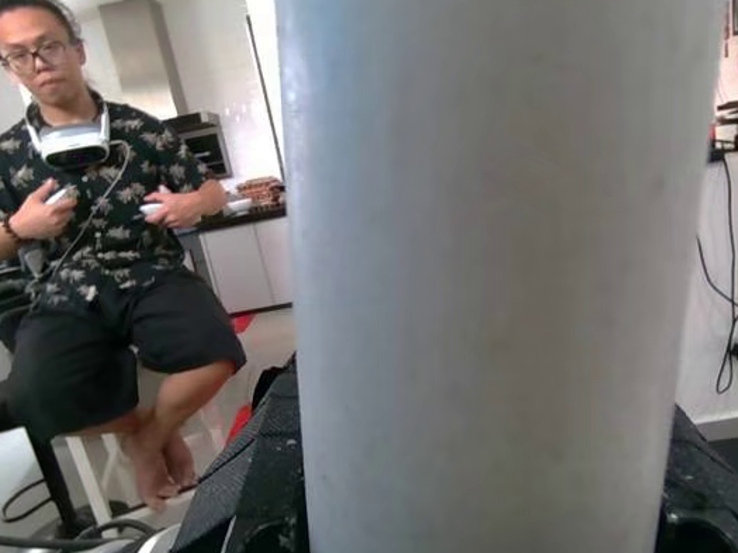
[request] Estimate how far from the lens the seated person seen at (100, 237) is. Round it. Answer in a sentence.
[reply] That's 1.4 m.
[request] Work out how far point (10, 185) is from the camera's viewpoint. Round it. Tell me briefly.
[reply] Somewhere near 1.4 m.
[request] Is the camera more than 0.7 m away from point (121, 194)? (yes/no)
[reply] Yes.
[request] Point (568, 31) and point (42, 172): which one is nearer to the camera? Tell me briefly.
[reply] Looks like point (568, 31).
[request] What's the distance from my viewpoint to point (93, 301)? Round it. Answer in a sentence.
[reply] Point (93, 301) sits about 1.4 m away.
